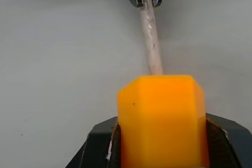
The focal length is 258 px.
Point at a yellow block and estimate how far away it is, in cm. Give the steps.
Pixel: (160, 121)
Opposite edges: (120, 126), (206, 120)
Span in the image = √((206 - 120)² + (126 - 120)²) = 86 px
Real span ≈ 2.8 cm
Distance = focal length · real span / span in the image = 258 · 2.8 / 86 = 8.4 cm
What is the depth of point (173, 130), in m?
0.077
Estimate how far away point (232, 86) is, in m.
0.106
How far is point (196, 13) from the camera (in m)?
0.116
